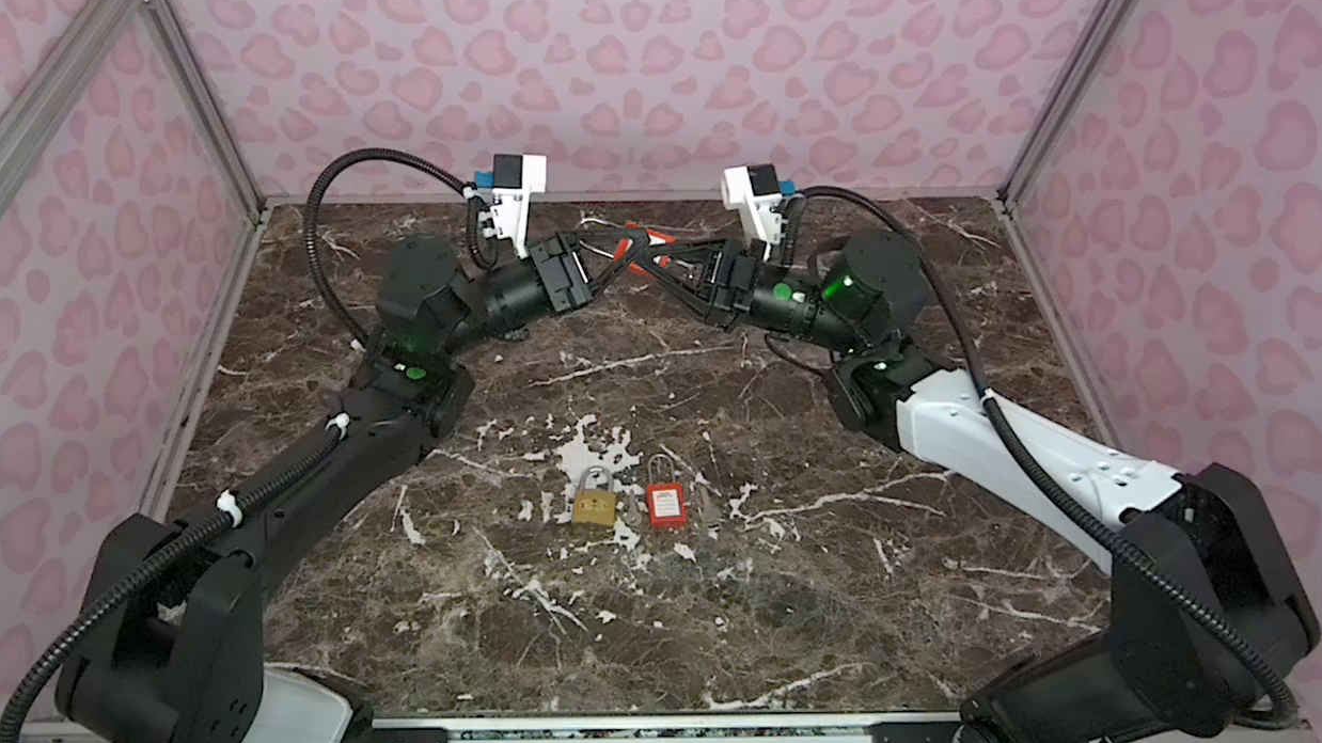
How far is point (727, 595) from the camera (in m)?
0.856
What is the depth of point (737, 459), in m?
0.955
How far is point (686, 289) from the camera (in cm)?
67.2
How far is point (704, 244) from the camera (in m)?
0.680
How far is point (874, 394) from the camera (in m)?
0.627
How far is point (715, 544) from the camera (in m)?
0.889
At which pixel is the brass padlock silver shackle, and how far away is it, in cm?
(594, 506), 90.2 cm
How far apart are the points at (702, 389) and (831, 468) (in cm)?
18.0
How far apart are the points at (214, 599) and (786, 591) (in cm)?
62.2
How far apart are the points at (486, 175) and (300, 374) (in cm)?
50.3
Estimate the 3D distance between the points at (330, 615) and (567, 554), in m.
0.258
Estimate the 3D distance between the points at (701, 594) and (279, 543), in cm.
52.2
